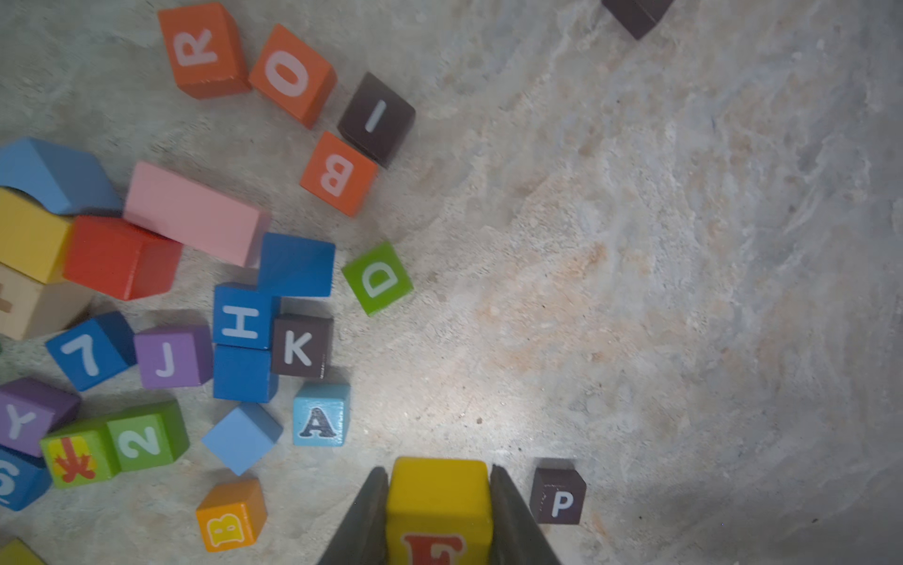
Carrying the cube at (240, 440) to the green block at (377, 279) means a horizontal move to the right in the frame.
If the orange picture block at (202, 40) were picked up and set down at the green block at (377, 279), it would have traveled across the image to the right.
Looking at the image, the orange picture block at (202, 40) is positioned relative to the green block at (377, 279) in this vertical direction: up.
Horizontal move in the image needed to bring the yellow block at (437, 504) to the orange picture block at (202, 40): left.
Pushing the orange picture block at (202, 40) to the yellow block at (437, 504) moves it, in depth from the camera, closer
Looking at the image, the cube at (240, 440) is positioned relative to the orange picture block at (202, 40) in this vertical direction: down.
